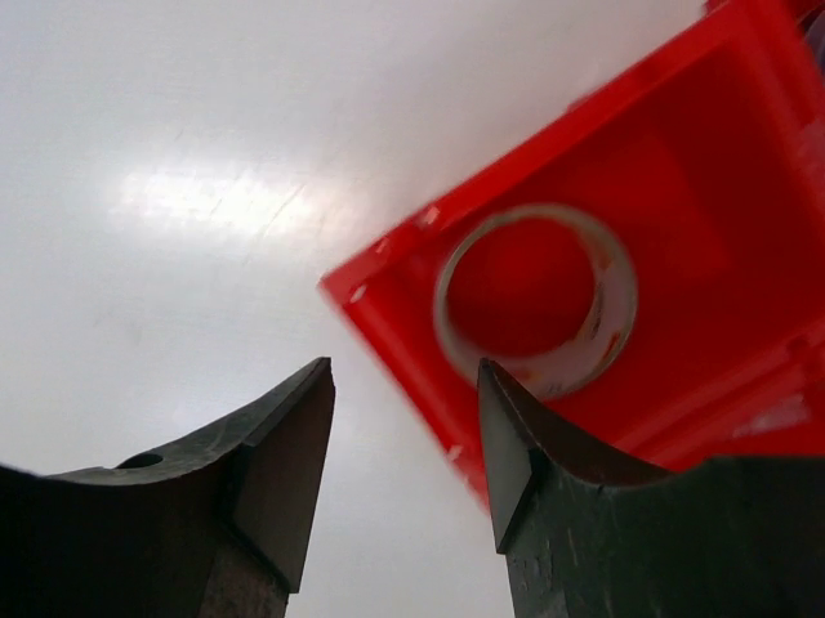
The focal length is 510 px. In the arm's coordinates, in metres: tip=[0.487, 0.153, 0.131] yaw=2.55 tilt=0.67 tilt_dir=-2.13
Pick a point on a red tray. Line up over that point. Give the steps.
Red tray: at (694, 155)
Going straight down, the gripper lands at: (418, 307)
Gap right in the picture ≈ 0.117 m
Gap up in the picture ≈ 0.069 m
Picture right, in the arm's axes = (cos(yaw), sin(yaw)) = (cos(2.55), sin(2.55)) = (-0.830, 0.558)
Picture up, in the arm's axes = (-sin(yaw), cos(yaw)) = (-0.558, -0.830)
Move = gap right * picture right + gap up * picture up = 0.117 * (-0.830, 0.558) + 0.069 * (-0.558, -0.830) = (-0.136, 0.008) m
New position = tip + move = (0.487, 0.153) + (-0.136, 0.008) = (0.351, 0.161) m
Length of the move = sqrt((-0.136)^2 + 0.008^2) = 0.136 m
Lined up to begin with (within 0.02 m)? 0.136 >= 0.02, so no
